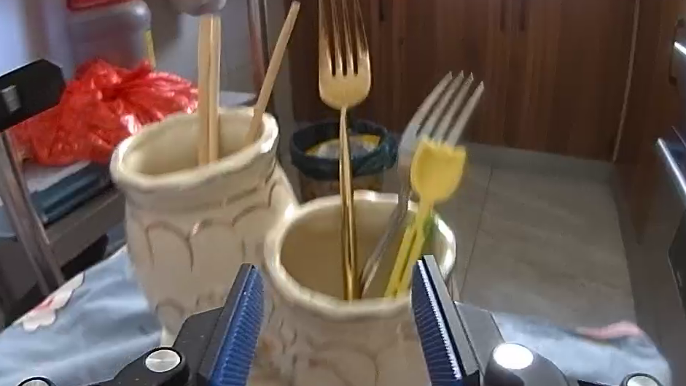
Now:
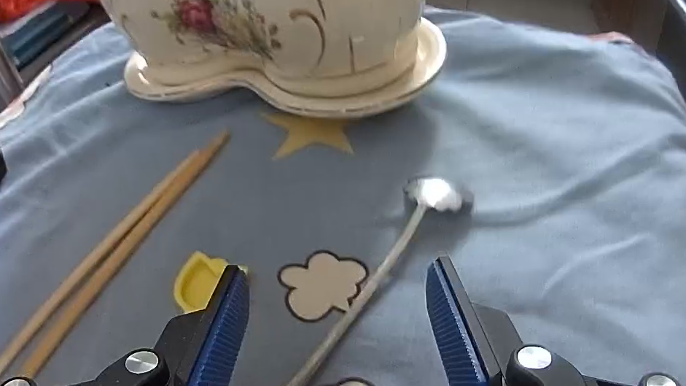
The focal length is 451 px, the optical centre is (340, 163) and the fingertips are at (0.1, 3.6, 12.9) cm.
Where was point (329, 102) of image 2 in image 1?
out of view
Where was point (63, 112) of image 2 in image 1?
[96, 351]
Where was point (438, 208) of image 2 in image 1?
out of view
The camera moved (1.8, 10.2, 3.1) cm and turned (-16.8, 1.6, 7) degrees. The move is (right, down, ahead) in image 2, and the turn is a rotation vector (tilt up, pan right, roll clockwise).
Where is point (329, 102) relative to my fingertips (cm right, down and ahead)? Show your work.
Match in image 1: out of view, so can't triangulate
Estimated depth ≈ 19.1 cm
Right of the camera = (x - centre x) · depth / focal length = (329 - 340) · 19.1 / 451 = -0.5 cm
Down from the camera = (y - centre y) · depth / focal length = (102 - 163) · 19.1 / 451 = -2.6 cm
Offset = (right, down, depth) - fingertips = (-0.5, -2.6, 19.1) - (0.1, 3.6, 12.9) = (-0.6, -6.2, 6.2) cm
Between the fingers? no
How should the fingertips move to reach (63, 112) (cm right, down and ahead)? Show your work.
Match in image 1: (96, 351)
Lens distortion: too large to triangulate
Estimated depth ≈ 24.3 cm
Right of the camera ≈ -17.4 cm
Down from the camera ≈ -3.2 cm
Offset = (right, down, depth) - fingertips = (-17.4, -3.2, 24.3) - (0.1, 3.6, 12.9) = (-17.5, -6.8, 11.4) cm
Between the fingers? no
